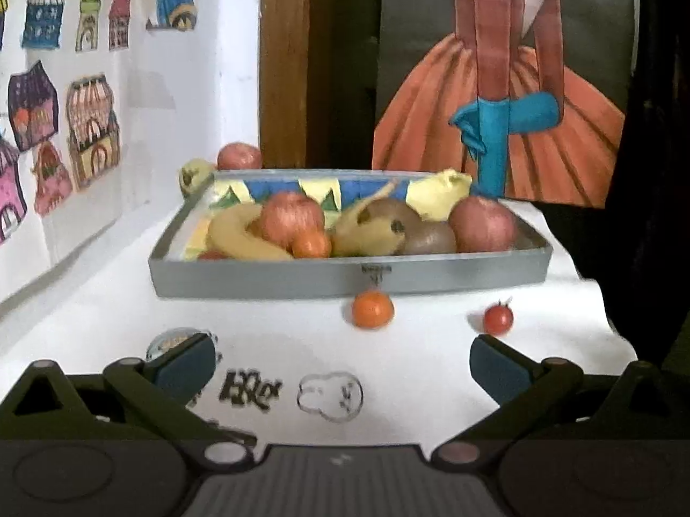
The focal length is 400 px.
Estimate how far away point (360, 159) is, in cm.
84.9
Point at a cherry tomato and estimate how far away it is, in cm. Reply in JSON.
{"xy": [498, 318], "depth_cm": 27.8}
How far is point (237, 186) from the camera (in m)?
0.521
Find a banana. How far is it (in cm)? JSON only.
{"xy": [240, 239], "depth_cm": 34.9}
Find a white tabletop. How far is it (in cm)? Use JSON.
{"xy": [420, 368], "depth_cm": 25.3}
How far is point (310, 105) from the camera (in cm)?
62.3
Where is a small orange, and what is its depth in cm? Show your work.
Position in the image: (372, 309)
Endpoints: (349, 310), (394, 310)
Size in the image = 394 - 349 = 45 px
Physical size ≈ 3.3 cm
Depth = focal length * physical size / size in the image = 400 * 3.3 / 45 = 29.3 cm
